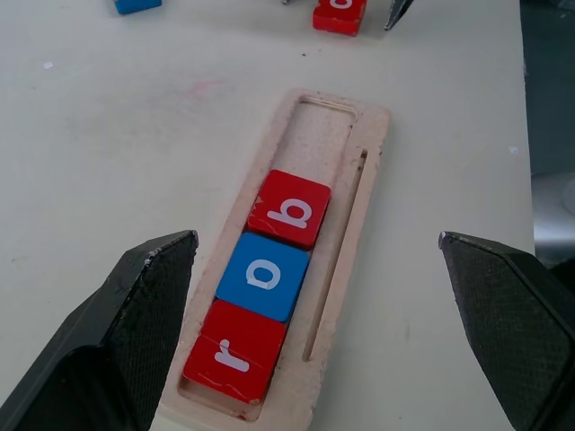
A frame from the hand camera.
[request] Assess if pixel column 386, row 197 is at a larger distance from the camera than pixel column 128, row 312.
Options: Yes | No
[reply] Yes
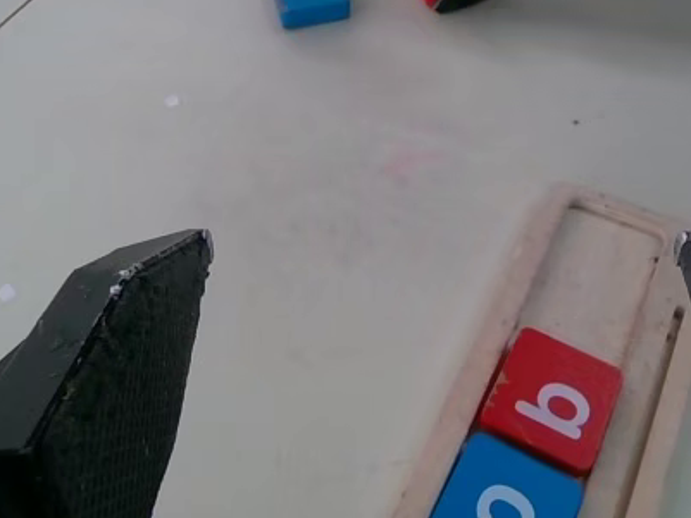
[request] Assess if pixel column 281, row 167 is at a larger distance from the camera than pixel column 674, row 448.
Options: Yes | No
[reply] Yes
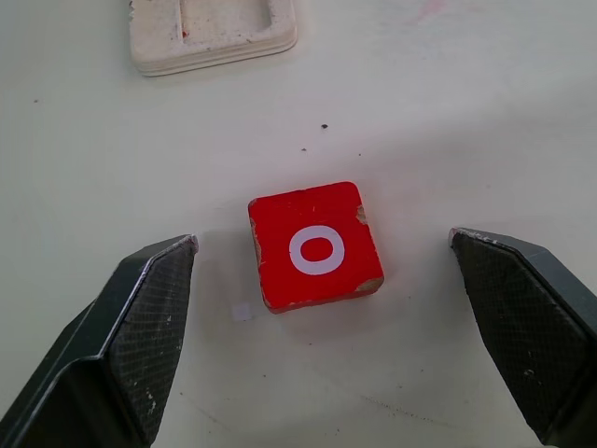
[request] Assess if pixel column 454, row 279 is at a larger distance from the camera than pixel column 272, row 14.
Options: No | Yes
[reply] No
